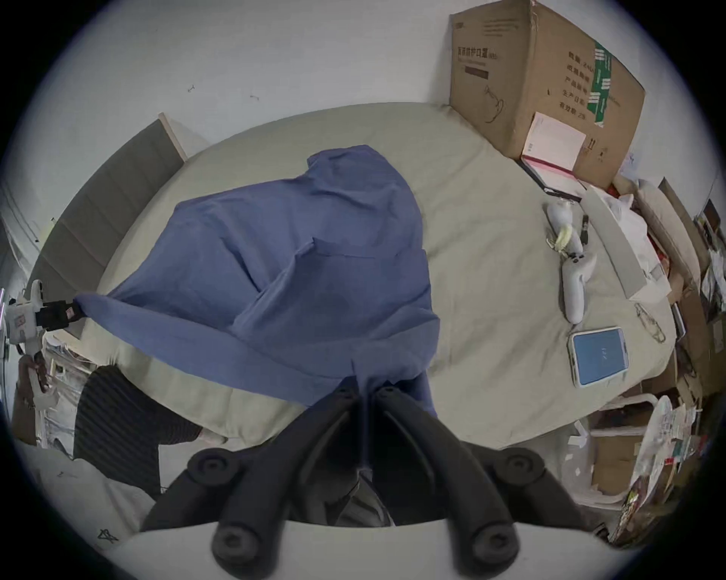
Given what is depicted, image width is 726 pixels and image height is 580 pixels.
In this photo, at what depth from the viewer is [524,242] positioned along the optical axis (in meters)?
0.28

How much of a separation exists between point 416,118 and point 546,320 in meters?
0.73

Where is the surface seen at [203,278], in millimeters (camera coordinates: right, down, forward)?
(-265, -20, 294)

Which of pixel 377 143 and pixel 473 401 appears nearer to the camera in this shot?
pixel 473 401

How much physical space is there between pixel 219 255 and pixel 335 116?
70.9 centimetres

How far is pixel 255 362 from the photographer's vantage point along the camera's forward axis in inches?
8.41

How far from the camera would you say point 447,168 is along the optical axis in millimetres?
381

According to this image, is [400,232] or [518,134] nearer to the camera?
[400,232]

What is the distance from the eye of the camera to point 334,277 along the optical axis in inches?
10.09

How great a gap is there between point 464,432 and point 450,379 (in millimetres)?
60

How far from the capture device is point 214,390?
214 millimetres

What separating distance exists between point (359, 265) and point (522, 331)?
8.66 inches

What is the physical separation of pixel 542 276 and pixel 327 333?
311 mm

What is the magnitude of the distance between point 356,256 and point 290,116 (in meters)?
1.02

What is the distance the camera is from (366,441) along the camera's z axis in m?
0.08

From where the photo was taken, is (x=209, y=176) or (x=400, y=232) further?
(x=209, y=176)

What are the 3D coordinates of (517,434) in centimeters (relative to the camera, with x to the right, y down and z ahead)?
(16.8, 15.7, 15.8)

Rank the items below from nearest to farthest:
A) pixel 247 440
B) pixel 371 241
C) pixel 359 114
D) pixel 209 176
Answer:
pixel 247 440, pixel 371 241, pixel 209 176, pixel 359 114

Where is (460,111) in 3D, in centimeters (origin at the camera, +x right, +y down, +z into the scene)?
(40.1, -73.1, 61.6)

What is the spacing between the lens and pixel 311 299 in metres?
0.25

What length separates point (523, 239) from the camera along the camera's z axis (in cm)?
27.8

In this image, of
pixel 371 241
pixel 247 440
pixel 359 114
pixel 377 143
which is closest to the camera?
pixel 247 440

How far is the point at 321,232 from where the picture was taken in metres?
0.30
